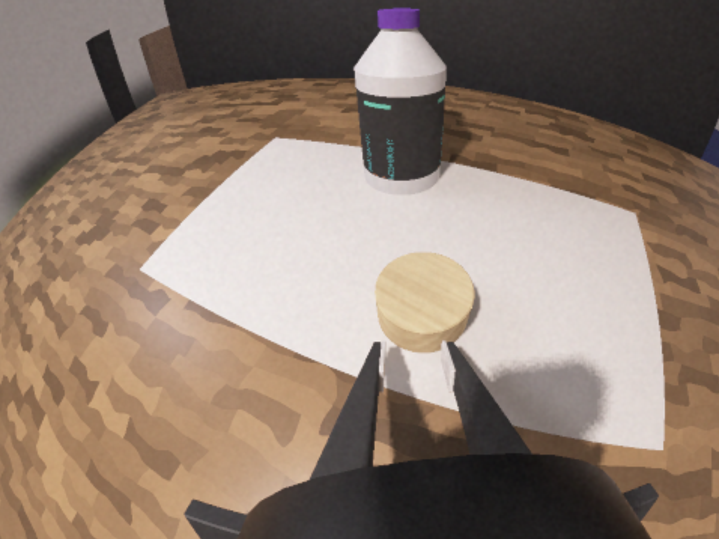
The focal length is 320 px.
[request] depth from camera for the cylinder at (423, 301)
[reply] About 166mm.
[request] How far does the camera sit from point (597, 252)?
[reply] About 202mm.
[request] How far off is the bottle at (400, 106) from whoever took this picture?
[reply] About 202mm.
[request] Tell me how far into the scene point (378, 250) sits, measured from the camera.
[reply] About 227mm.
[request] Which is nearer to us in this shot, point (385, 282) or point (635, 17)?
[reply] Point (385, 282).
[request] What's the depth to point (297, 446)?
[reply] About 148mm.
